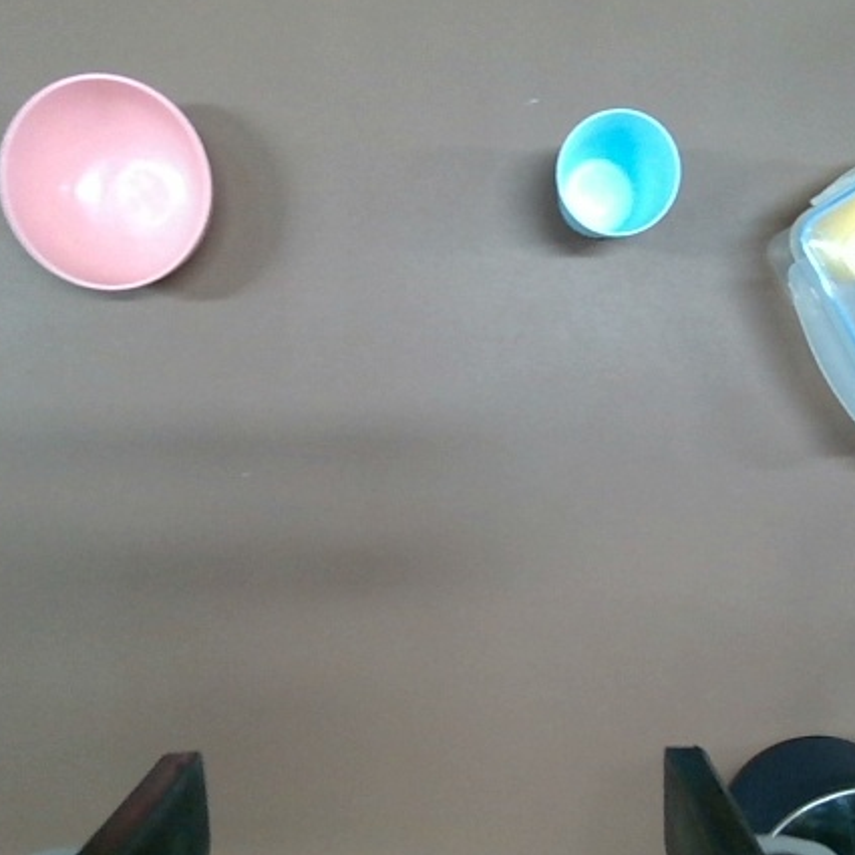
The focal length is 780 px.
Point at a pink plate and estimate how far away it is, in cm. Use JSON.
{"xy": [103, 161], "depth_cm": 54.7}
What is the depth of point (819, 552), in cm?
61.6
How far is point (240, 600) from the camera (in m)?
0.61
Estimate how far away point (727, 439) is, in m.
0.60
